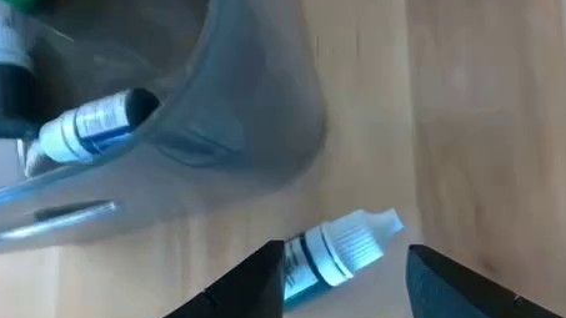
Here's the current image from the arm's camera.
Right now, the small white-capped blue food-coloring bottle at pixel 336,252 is 0.4 in from the gripper tips.
